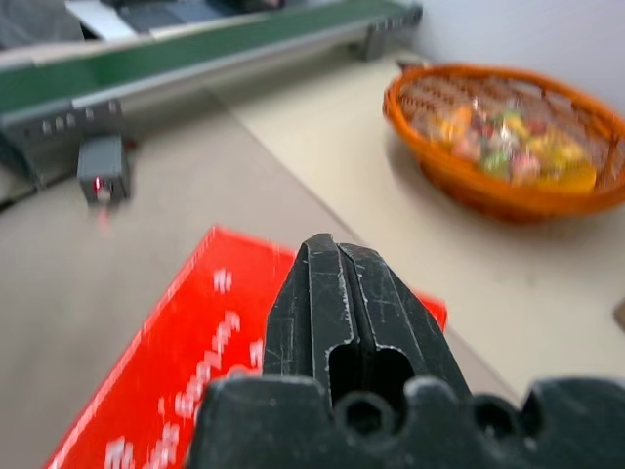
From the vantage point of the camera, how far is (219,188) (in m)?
0.402

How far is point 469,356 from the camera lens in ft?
0.987

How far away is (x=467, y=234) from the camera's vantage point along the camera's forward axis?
0.395 metres

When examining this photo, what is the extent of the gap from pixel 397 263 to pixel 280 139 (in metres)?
0.221

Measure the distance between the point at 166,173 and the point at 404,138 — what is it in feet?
0.828

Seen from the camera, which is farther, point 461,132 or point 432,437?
point 461,132

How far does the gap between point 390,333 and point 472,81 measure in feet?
1.784

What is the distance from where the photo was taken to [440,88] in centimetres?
50.4

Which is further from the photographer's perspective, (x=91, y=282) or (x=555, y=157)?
(x=555, y=157)

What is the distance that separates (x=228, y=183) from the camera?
410mm

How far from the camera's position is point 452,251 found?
1.233 ft

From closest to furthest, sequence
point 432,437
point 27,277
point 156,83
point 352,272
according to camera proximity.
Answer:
point 432,437 → point 352,272 → point 27,277 → point 156,83

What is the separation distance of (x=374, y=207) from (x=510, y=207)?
0.136m

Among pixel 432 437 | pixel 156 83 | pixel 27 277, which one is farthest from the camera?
pixel 156 83

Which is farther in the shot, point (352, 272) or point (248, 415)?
point (352, 272)

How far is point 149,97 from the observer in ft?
1.297

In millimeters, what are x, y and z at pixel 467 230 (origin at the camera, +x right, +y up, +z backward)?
(165, 5, -398)

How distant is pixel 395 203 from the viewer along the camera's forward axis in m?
0.417

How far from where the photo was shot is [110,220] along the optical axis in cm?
35.3

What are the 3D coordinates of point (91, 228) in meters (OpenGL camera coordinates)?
(-0.195, 0.006, -0.344)

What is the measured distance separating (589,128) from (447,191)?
0.668ft

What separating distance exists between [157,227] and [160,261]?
0.041 meters

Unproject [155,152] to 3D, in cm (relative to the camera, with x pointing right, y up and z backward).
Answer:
(-17.0, 9.2, -42.8)
